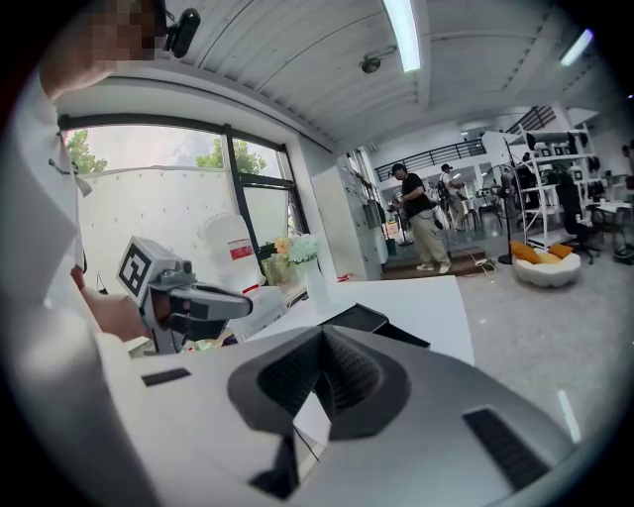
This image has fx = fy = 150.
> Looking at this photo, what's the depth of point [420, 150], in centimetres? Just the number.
482.9
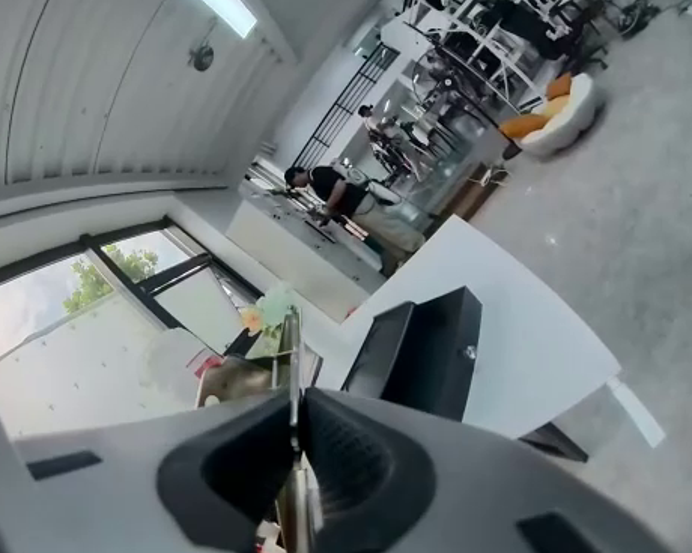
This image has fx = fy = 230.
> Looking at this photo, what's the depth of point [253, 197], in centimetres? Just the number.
193.3
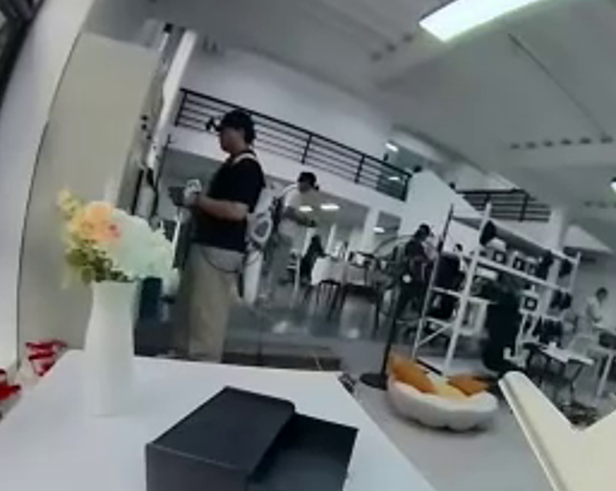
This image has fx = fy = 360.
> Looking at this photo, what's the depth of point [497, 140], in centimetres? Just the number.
394.0
